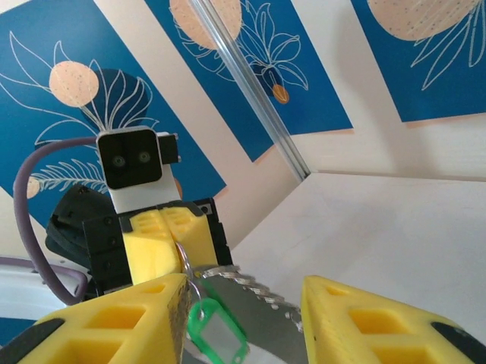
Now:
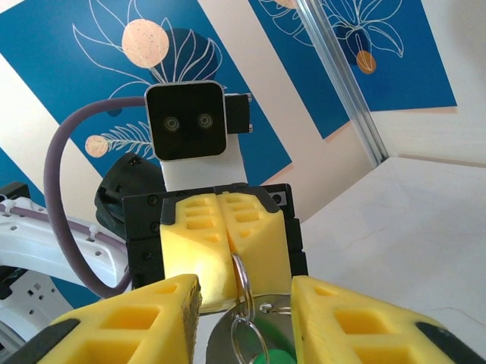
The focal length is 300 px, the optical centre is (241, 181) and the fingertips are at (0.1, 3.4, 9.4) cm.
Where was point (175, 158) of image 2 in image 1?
[123, 187]
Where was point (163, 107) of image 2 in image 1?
[112, 149]
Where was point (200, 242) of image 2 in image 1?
[153, 238]
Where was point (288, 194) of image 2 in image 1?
[212, 205]
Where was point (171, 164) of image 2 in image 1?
[119, 192]
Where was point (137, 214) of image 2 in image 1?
[96, 232]
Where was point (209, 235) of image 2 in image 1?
[158, 235]
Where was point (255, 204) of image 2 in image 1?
[187, 212]
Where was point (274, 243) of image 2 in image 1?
[202, 235]
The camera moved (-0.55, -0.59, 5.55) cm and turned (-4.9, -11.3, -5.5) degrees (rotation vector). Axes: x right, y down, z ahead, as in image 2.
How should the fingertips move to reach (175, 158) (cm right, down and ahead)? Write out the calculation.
Same point in image 1: (123, 187)
Lens distortion: too large to triangulate
Depth by eye: about 16.8 cm
Right of the camera = (x - centre x) * depth / focal length = (175 - 241) * 16.8 / 300 = -3.7 cm
Down from the camera = (y - centre y) * depth / focal length = (158 - 181) * 16.8 / 300 = -1.3 cm
Offset = (right, down, depth) - fingertips = (-3.7, -1.3, 16.8) - (0.1, 3.4, 9.4) = (-3.8, -4.7, 7.4) cm
Is that point where the fingertips would close? no
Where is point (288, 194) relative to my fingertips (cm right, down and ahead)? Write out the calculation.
Same point in image 1: (212, 205)
Lens distortion: small
With the camera's turn undone = (212, 205) rotated by (4.9, 11.3, 5.5) degrees = (270, 179)
Disparity in x = 270 - 288 = -18 px
Pixels from centre = 270 - 241 = 29 px
Depth = (focal length * move right - pixels from centre * move ahead) / disparity = (300 * (-0.55) - 29 * 5.55) / (-18) = (-165 - 160.95) / (-18) = -325.95 / (-18) = 18.1 cm
Right of the camera = (x - centre x) * depth / focal length = (288 - 241) * 18.1 / 300 = 2.8 cm
Down from the camera = (y - centre y) * depth / focal length = (194 - 181) * 18.1 / 300 = 0.8 cm
Offset = (right, down, depth) - fingertips = (2.8, 0.8, 18.1) - (0.1, 3.4, 9.4) = (2.7, -2.6, 8.7) cm
Is that point where the fingertips would close? no
